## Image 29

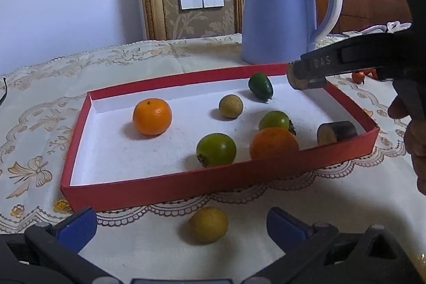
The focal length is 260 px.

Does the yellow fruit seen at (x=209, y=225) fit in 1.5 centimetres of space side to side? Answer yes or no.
no
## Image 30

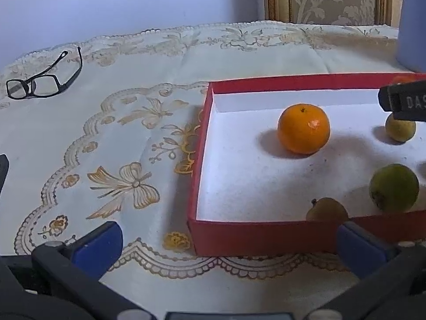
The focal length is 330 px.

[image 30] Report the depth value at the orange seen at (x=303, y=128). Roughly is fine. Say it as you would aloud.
twenty-five centimetres
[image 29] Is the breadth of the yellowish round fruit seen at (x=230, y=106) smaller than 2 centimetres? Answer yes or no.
no
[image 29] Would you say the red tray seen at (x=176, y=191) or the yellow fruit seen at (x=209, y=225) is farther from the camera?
the red tray
